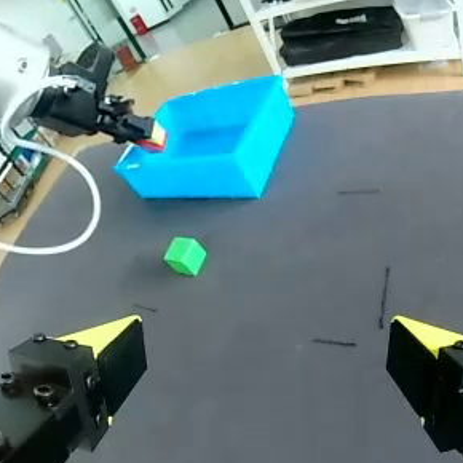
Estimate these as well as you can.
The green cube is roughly 45 millimetres across.
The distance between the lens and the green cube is 352 millimetres.
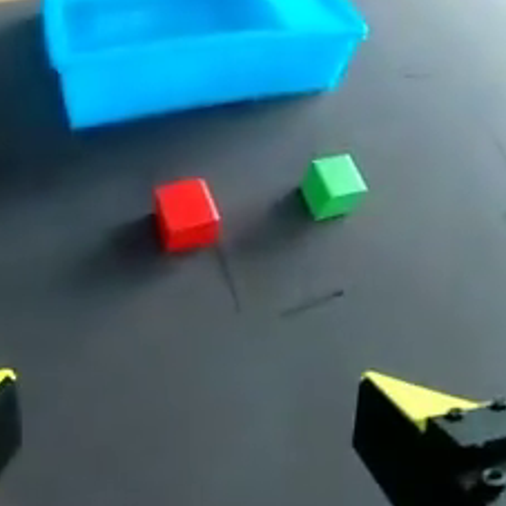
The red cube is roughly 36 millimetres across.
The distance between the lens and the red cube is 269 millimetres.
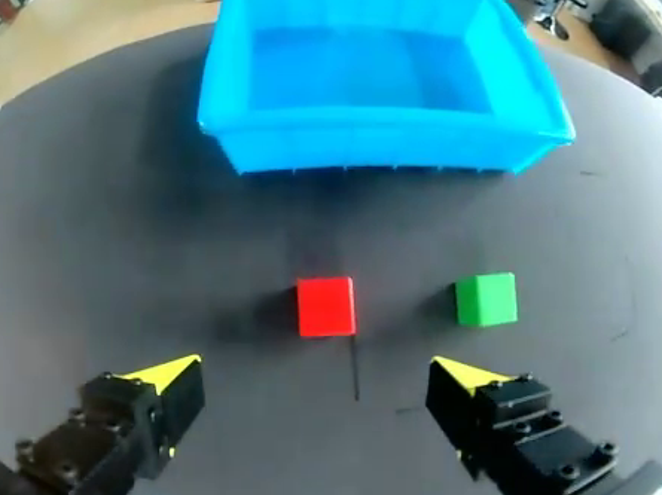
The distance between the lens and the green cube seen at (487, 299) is 162 millimetres.
